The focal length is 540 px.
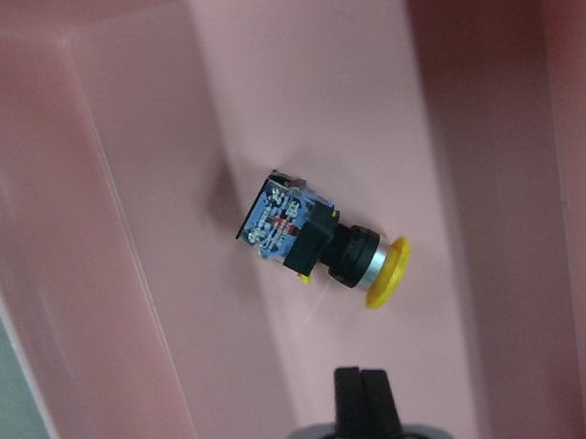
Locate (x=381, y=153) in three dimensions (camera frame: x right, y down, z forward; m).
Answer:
(0.044, -0.033, 0.261)

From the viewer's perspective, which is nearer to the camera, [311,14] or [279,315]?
[311,14]

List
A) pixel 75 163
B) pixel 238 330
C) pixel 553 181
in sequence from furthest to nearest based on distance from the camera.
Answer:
pixel 238 330, pixel 553 181, pixel 75 163

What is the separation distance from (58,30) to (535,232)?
0.249m

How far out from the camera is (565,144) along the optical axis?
0.252 metres

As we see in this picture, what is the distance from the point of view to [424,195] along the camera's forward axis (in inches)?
10.49

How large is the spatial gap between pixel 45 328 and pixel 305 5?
0.569ft

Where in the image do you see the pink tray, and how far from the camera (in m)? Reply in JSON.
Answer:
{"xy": [123, 162], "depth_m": 0.267}

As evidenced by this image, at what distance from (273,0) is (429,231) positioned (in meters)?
0.135

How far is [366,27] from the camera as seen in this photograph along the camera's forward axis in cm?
24.6

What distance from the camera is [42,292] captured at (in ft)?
0.650

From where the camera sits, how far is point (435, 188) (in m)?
0.265

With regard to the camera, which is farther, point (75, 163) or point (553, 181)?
point (553, 181)

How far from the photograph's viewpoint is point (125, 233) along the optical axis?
275 mm

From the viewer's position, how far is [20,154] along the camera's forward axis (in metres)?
0.201

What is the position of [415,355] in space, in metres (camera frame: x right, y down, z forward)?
(0.067, 0.074, 0.290)

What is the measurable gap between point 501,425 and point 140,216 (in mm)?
229

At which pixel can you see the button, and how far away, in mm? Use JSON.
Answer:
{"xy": [324, 244], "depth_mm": 244}

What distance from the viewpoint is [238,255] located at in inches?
10.95
